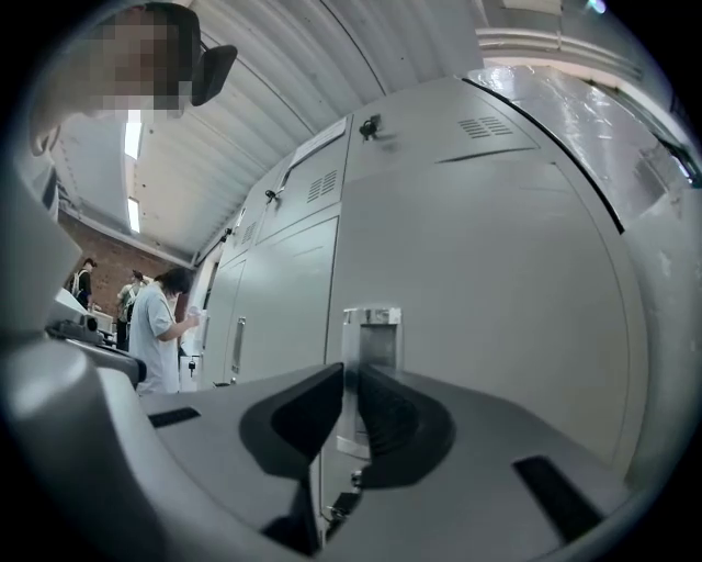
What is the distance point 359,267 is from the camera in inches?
7.21

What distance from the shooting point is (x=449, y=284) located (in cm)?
12.8

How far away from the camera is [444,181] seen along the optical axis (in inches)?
6.29

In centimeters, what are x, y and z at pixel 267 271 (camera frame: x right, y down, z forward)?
(-16.2, -1.7, 29.1)

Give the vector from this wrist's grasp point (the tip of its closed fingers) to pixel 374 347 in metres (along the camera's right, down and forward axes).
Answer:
(0.023, -0.002, 0.014)

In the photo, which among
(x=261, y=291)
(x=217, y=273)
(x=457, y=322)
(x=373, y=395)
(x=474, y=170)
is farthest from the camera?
(x=217, y=273)

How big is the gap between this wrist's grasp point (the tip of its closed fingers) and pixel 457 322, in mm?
92

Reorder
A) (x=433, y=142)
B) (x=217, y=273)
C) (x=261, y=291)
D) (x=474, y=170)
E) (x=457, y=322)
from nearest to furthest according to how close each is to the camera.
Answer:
(x=457, y=322) → (x=474, y=170) → (x=433, y=142) → (x=261, y=291) → (x=217, y=273)

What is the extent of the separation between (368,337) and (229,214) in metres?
3.158

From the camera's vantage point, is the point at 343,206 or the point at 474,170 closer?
the point at 474,170

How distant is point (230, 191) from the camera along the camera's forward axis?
5.953 ft

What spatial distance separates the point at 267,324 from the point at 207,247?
422.5cm

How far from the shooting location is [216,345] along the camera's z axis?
33.6 cm

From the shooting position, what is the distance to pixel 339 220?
230 millimetres

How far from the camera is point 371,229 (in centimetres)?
19.2

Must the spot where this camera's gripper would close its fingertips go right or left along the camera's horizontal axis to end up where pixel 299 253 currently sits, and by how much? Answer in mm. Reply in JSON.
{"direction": "left", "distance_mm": 77}

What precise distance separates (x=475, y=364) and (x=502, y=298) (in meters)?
0.056

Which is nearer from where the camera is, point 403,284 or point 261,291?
point 403,284

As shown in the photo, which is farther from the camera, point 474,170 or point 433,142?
point 433,142

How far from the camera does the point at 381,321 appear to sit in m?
0.124

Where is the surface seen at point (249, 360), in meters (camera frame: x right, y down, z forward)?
(-0.176, 0.136, 0.238)

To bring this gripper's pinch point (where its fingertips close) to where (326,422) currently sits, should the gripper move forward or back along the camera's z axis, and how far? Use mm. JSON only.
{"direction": "back", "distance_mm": 26}

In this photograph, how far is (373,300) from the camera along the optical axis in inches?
6.32

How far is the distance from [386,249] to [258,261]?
0.286 metres

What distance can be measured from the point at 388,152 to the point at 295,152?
47.0 cm

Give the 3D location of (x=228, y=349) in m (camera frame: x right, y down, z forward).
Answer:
(-0.268, 0.149, 0.291)
